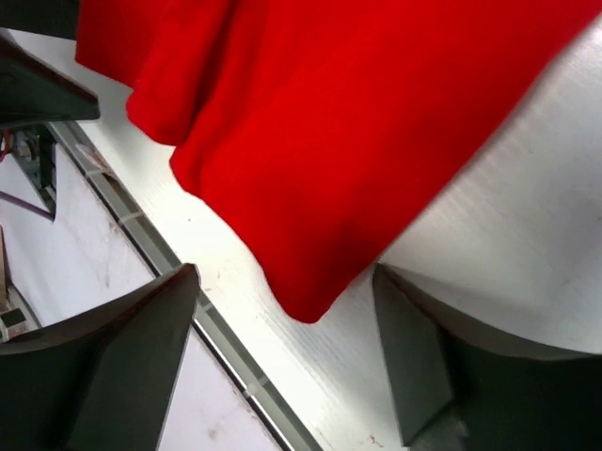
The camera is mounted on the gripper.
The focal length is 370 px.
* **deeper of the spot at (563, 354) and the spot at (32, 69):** the spot at (32, 69)
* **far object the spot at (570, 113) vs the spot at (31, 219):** the spot at (31, 219)
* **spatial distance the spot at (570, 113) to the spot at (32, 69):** 0.203 m
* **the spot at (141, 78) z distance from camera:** 0.160 m
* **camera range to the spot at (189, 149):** 0.174 m
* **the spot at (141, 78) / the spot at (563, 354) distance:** 0.175 m
